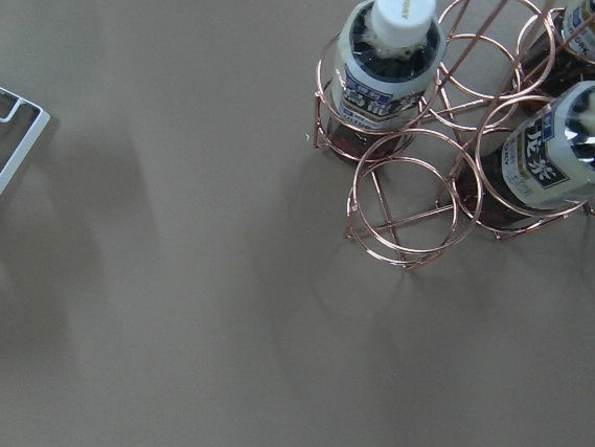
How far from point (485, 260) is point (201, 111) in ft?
0.965

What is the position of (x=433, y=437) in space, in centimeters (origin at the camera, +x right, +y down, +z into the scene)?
(11.2, 17.6, 39.4)

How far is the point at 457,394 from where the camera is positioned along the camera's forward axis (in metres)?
0.401

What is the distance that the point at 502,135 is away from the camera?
451mm

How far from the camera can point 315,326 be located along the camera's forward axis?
1.369 ft

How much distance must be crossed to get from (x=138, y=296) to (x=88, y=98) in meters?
0.197

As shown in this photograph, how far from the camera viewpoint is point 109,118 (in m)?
0.466

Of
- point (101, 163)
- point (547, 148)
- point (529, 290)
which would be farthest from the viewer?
point (101, 163)

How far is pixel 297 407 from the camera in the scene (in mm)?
402

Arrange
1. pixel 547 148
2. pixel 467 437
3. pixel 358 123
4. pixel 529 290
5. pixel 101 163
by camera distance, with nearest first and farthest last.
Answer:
pixel 547 148 → pixel 358 123 → pixel 467 437 → pixel 529 290 → pixel 101 163

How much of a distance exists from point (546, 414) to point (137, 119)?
44.5 cm

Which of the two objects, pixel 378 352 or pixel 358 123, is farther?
pixel 378 352

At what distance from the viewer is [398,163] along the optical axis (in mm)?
448

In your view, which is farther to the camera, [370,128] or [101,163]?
[101,163]

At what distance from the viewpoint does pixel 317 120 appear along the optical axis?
0.396 meters

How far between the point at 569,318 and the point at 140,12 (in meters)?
0.492

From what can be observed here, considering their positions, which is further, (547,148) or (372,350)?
(372,350)

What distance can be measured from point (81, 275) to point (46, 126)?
149 mm

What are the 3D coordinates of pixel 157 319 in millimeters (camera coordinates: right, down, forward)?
(-121, 83, 423)

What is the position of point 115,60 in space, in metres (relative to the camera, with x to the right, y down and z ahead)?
(-0.176, -0.158, 0.479)

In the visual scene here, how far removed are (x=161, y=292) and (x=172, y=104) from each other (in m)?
0.178

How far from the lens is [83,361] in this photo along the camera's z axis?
41.7cm

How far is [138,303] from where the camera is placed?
0.426 meters
